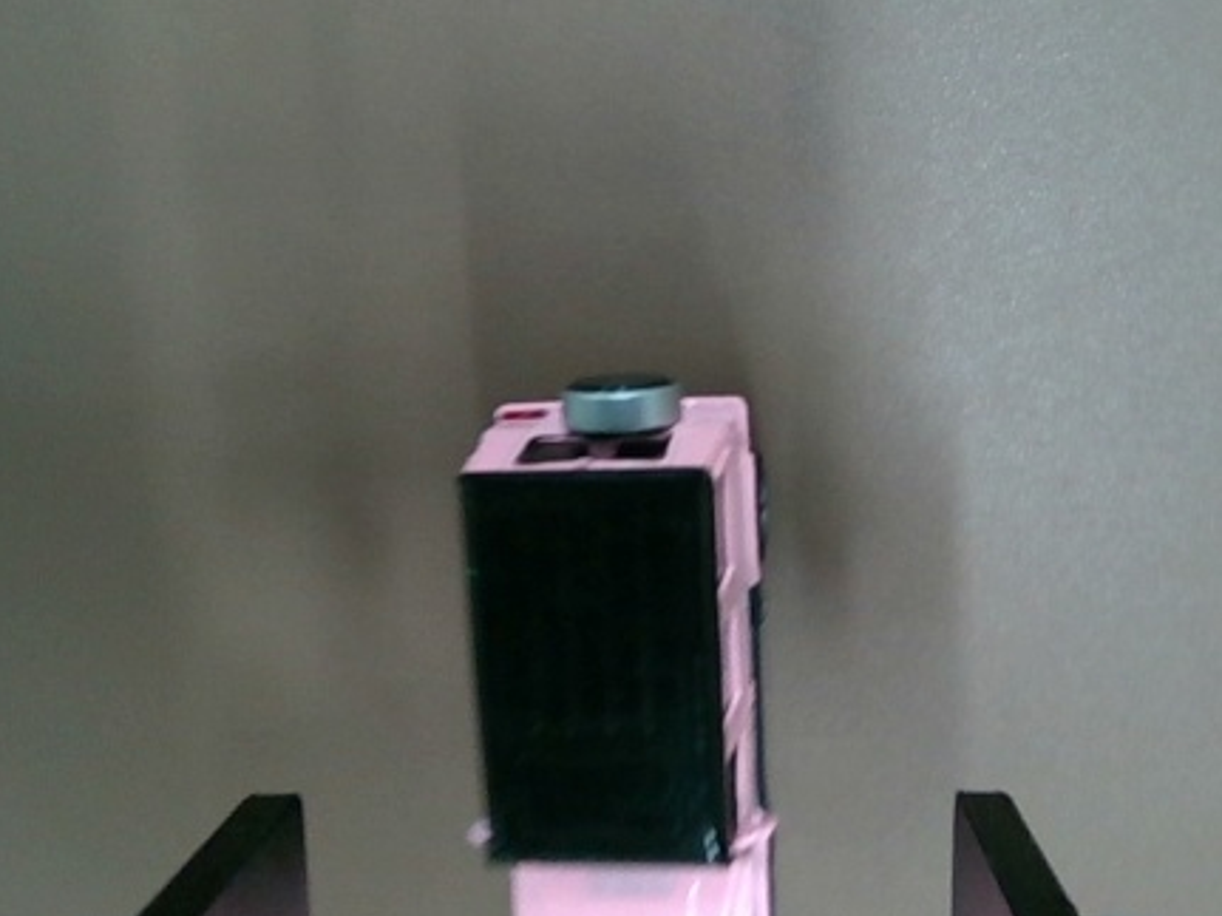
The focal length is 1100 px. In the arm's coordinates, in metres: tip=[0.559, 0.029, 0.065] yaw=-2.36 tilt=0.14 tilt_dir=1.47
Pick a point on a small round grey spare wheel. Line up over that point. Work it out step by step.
Small round grey spare wheel: at (622, 406)
Where the gripper would land: (649, 756)
Gap right in the image: about -0.005 m
Gap up in the image: about 0.056 m
Image right, in the arm's axes = (cos(yaw), sin(yaw)) = (cos(-2.36), sin(-2.36)) = (-0.710, -0.704)
Image up, in the arm's axes = (-sin(yaw), cos(yaw)) = (0.704, -0.710)
Move = gap right * image right + gap up * image up = -0.005 * (-0.710, -0.704) + 0.056 * (0.704, -0.710) = (0.043, -0.036) m
Goal = tip + move = (0.559, 0.029) + (0.043, -0.036) = (0.602, -0.007) m
Length of the move = sqrt(0.043^2 + (-0.036)^2) = 0.056 m
Lined up already (within 0.02 m)? 0.056 >= 0.02, so no
